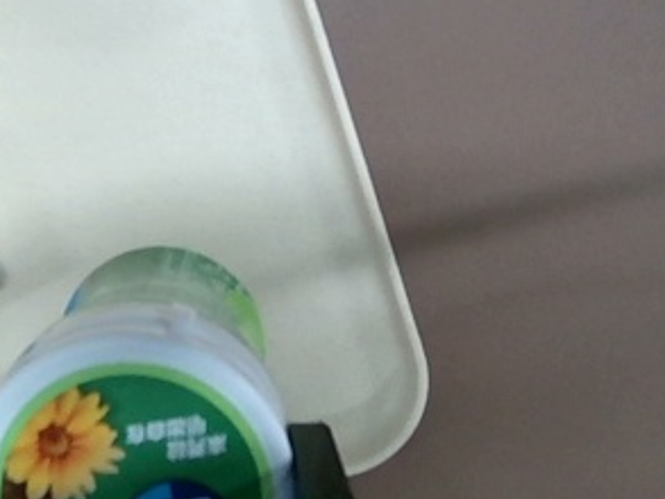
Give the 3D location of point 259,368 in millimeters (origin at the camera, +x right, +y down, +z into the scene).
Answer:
(-13, 20, 153)

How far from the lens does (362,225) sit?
292 mm

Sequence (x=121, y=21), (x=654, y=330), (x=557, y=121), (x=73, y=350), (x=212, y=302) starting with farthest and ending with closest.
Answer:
(x=654, y=330), (x=557, y=121), (x=121, y=21), (x=212, y=302), (x=73, y=350)

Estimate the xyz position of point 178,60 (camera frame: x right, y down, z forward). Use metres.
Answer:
(-0.050, -0.061, 0.275)

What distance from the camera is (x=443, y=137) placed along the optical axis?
290 millimetres

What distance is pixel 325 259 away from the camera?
0.295 m

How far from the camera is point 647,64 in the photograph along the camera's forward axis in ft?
0.950

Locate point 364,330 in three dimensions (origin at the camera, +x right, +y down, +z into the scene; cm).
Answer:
(1.0, 2.6, 30.1)

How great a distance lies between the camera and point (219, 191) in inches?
11.28

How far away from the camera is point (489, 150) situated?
29.3 centimetres

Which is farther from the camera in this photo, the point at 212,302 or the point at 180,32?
the point at 180,32

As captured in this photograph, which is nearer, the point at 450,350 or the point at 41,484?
the point at 41,484

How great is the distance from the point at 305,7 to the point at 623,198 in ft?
0.395

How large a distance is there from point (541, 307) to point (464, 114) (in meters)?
0.070

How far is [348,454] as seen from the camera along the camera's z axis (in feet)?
1.021

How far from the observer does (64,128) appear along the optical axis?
27.7cm

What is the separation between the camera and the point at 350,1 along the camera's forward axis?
10.89 inches

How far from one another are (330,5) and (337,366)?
12.0 cm

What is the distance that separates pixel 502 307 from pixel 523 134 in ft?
0.190

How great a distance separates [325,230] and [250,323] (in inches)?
3.40

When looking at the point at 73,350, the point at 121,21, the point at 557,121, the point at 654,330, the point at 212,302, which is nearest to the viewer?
the point at 73,350

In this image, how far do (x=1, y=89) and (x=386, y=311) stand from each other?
5.81 inches

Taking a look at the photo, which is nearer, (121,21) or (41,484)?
(41,484)
